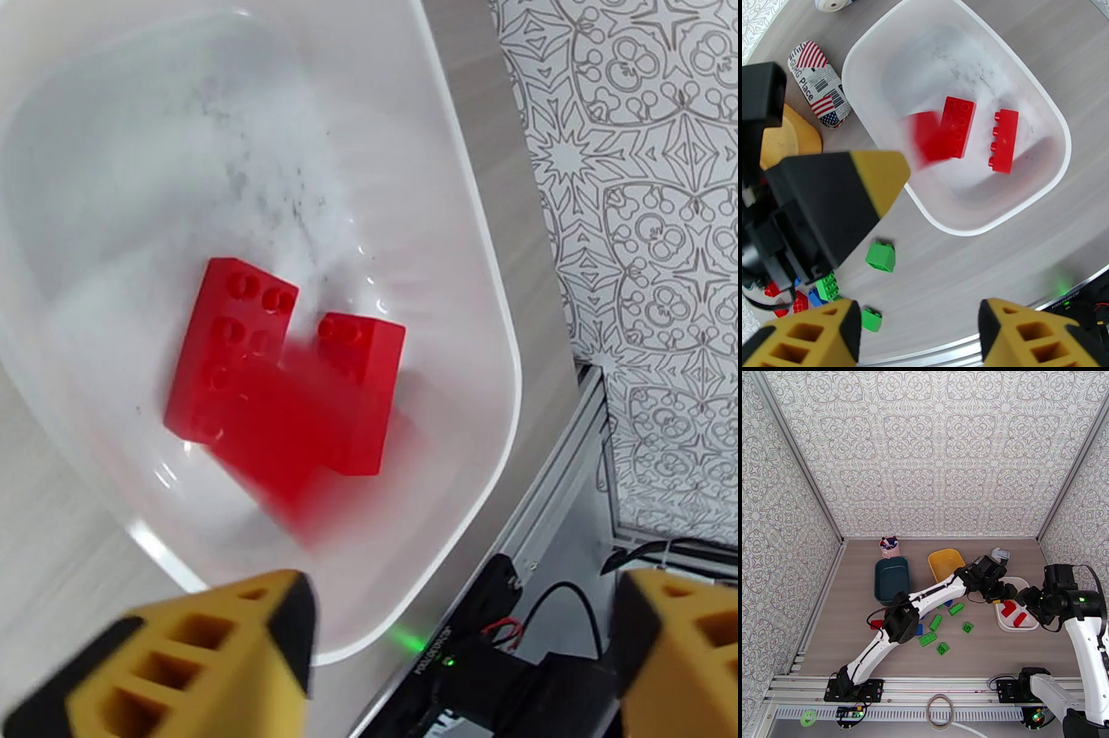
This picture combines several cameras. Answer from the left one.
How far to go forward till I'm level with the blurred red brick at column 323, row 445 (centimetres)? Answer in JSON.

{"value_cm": 10.4}

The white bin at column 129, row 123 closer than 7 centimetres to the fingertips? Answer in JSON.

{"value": false}

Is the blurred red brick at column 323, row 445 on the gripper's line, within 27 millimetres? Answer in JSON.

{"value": false}

